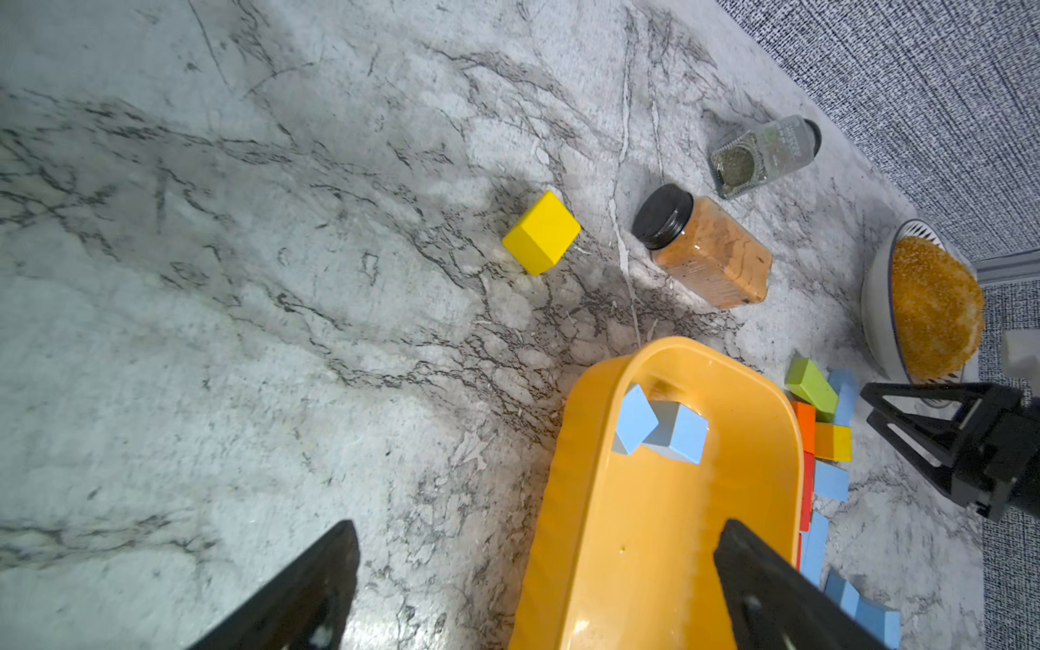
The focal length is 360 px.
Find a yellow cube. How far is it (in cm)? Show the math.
Location: (539, 238)
Opposite edges: (518, 260), (568, 211)
Apparent size = √((568 − 518)² + (260 − 211)²) = 70 px
Physical size ≈ 3.9 cm
Distance from the camera = focal length × physical size ÷ apparent size = 360 × 3.9 ÷ 70 = 20.1 cm
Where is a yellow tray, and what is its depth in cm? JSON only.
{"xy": [623, 585], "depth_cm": 23.8}
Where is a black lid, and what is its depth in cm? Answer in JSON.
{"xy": [666, 210], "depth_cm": 24.0}
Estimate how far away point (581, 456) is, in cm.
18.0
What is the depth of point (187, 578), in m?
0.148
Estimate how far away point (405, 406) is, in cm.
19.1
